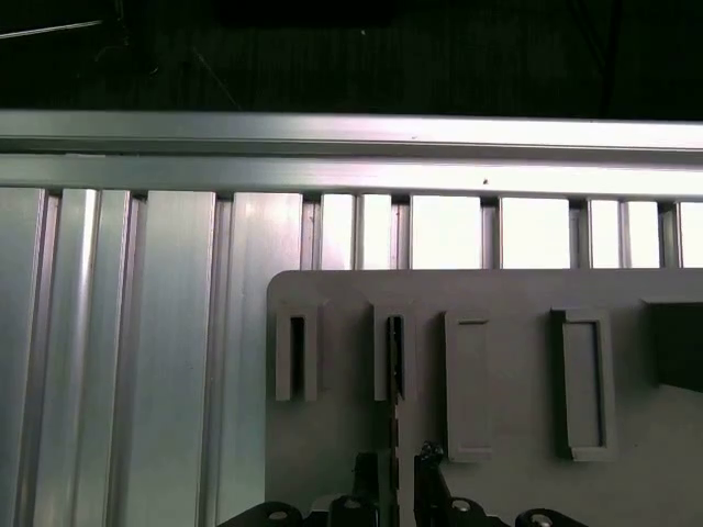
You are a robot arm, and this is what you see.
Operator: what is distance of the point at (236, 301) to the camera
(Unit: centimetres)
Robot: ~18.9 centimetres
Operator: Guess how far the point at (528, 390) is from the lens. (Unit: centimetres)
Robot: ~18.1 centimetres
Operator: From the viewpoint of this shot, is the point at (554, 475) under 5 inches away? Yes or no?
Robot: No
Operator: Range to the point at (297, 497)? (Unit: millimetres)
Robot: ~178 millimetres
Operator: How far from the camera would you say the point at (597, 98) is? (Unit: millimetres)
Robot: ~973 millimetres
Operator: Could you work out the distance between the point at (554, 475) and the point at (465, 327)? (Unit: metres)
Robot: ~0.073 metres
